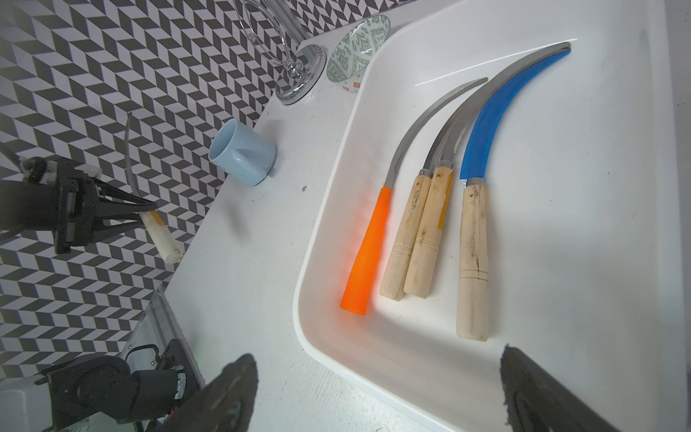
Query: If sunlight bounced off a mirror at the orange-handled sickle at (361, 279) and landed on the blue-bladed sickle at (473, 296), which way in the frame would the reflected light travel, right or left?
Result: right
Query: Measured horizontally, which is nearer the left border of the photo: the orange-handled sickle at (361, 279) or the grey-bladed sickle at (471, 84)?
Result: the orange-handled sickle
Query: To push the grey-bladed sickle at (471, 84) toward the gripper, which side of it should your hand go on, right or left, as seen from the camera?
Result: right
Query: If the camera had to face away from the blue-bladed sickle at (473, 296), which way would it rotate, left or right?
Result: left
